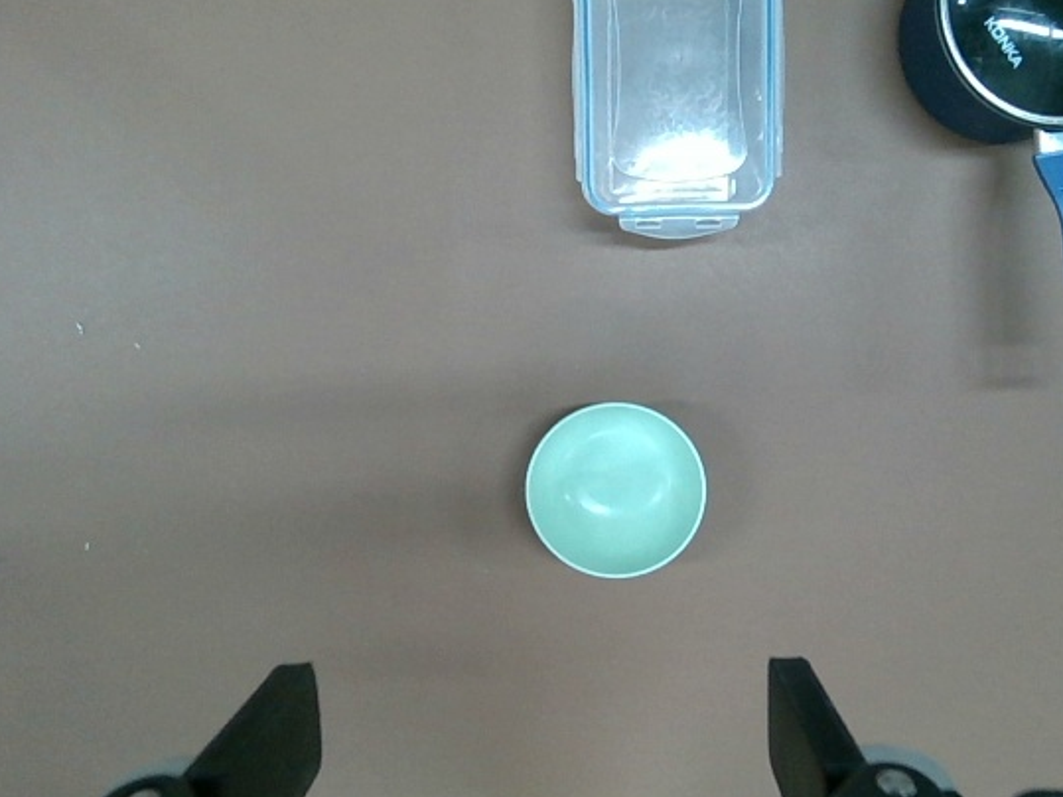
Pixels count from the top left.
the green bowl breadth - 139 millimeters.
